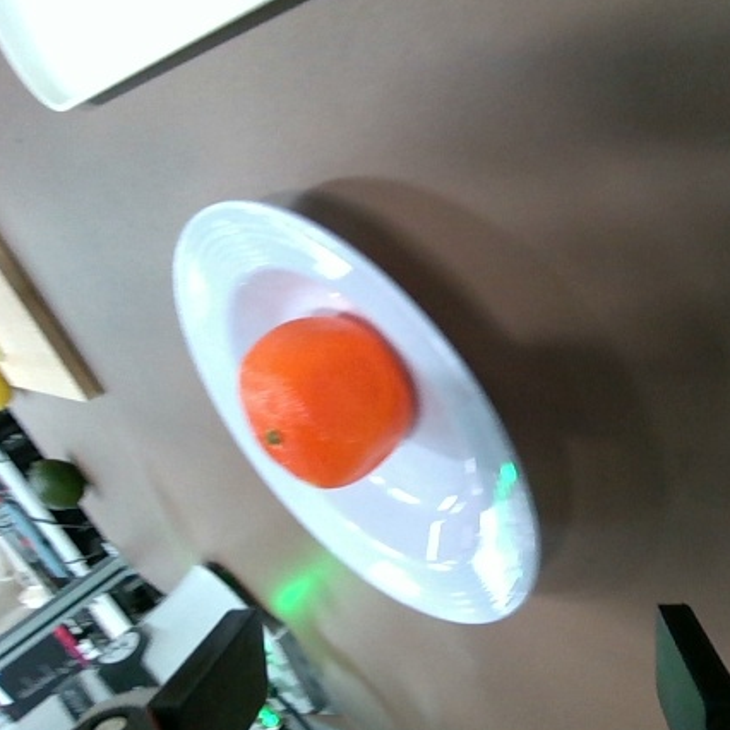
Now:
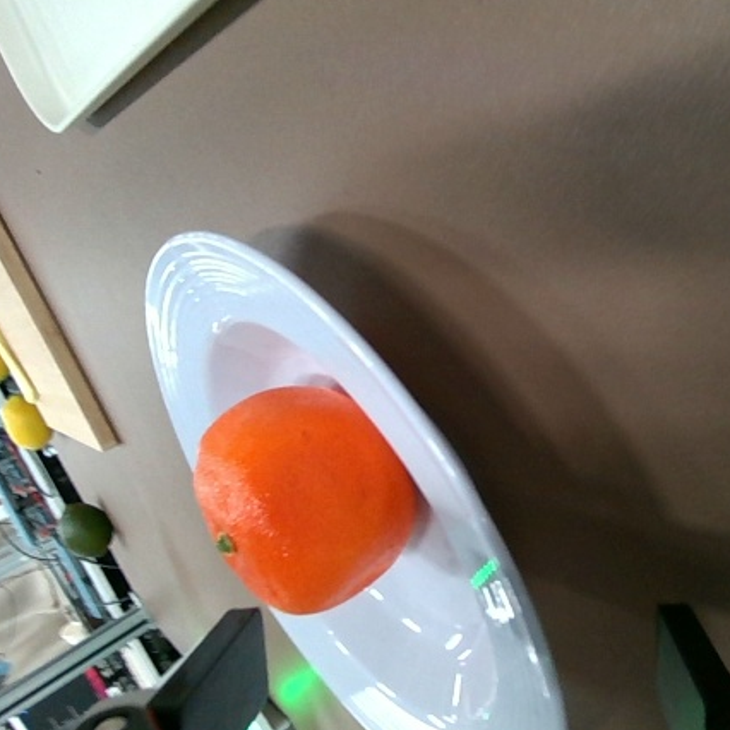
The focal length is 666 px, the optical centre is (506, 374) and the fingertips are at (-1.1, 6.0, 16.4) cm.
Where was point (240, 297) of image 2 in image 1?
[267, 248]
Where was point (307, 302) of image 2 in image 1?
[338, 250]
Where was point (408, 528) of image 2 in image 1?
[407, 421]
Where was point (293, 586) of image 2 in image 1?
[328, 463]
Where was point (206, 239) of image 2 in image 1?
[243, 205]
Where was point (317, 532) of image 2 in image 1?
[344, 422]
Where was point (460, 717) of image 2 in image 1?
[451, 557]
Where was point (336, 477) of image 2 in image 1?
[354, 382]
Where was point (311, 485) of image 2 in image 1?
[336, 389]
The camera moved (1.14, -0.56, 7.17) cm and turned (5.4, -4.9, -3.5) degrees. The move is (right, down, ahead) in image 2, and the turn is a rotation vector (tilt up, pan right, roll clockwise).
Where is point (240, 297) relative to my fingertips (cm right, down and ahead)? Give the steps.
Match in image 1: (267, 248)
Lens distortion: small
Corrected for the turn = (267, 248) rotated by (-5.4, 4.9, 3.5) degrees = (338, 302)
Shift in x = 338 - 240 = 98 px
Pixels from centre = 338 - 506 = -168 px
Depth = (focal length * move right - pixels from centre * move ahead) / shift = (666 * 1.14 - (-168) * 7.17) / 98 = (759.24 - (-1204.56)) / 98 = 1963.8 / 98 = 20.0 cm
Right of the camera = (x - centre x) * depth / focal length = (240 - 506) * 20.0 / 666 = -8.0 cm
Down from the camera = (y - centre y) * depth / focal length = (297 - 374) * 20.0 / 666 = -2.3 cm
From the fingertips = (right, down, depth) - fingertips = (-8.0, -2.3, 20.0) - (-1.1, 6.0, 16.4) = (-6.9, -8.3, 3.6) cm
Between the fingers? no
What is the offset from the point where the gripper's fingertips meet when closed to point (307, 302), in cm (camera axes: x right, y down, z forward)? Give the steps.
Match in image 1: (338, 250)
Lens distortion: small
Corrected for the turn = (338, 250) rotated by (-5.4, 4.9, 3.5) degrees = (405, 308)
Shift in x = 405 - 307 = 98 px
Pixels from centre = 405 - 506 = -101 px
Depth = (focal length * move right - pixels from centre * move ahead) / shift = (666 * 1.14 - (-101) * 7.17) / 98 = (759.24 - (-724.17)) / 98 = 1483.41 / 98 = 15.1 cm
Right of the camera = (x - centre x) * depth / focal length = (307 - 506) * 15.1 / 666 = -4.5 cm
Down from the camera = (y - centre y) * depth / focal length = (302 - 374) * 15.1 / 666 = -1.6 cm
From the fingertips = (right, down, depth) - fingertips = (-4.5, -1.6, 15.1) - (-1.1, 6.0, 16.4) = (-3.4, -7.6, -1.3) cm
Between the fingers? no
